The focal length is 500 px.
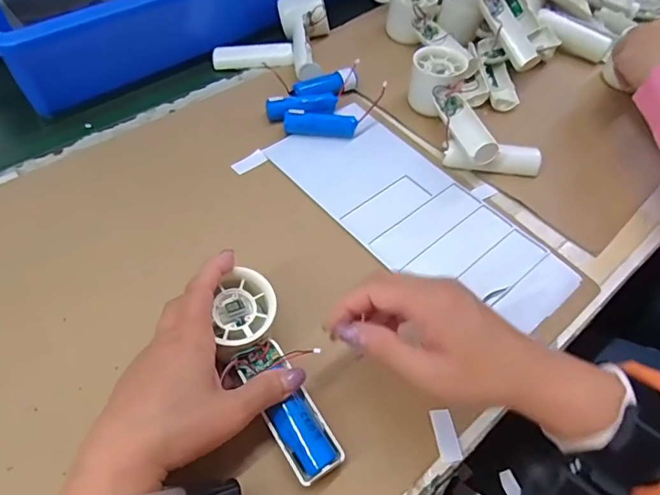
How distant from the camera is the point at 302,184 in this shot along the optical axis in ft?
1.563

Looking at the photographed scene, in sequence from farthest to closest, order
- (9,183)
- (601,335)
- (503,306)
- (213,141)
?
(601,335) → (213,141) → (9,183) → (503,306)

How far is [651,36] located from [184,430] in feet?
1.803

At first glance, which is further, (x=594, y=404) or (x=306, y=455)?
(x=306, y=455)

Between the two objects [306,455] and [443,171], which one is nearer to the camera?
[306,455]

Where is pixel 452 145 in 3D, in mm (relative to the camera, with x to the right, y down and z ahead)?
(121, -101, 492)

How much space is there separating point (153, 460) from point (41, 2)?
0.605 m

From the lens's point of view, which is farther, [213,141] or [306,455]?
[213,141]

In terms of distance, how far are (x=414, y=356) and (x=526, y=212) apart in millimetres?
255

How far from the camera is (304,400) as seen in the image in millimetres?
339

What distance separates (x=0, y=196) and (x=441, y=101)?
0.426 metres

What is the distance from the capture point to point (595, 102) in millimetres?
600

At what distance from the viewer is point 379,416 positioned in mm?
356

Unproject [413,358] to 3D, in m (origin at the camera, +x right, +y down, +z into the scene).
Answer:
(0.048, 0.064, 0.287)

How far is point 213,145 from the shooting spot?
54.6 centimetres

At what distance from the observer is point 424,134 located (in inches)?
21.13

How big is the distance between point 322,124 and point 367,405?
0.918 feet

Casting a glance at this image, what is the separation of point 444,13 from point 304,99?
0.234m

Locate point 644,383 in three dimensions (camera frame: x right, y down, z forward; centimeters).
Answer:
(18.6, 8.1, 29.4)

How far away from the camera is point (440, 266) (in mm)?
423

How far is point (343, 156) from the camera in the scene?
50.1cm

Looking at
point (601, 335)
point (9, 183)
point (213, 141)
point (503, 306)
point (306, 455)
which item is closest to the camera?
point (306, 455)

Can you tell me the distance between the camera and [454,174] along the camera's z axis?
1.637 feet
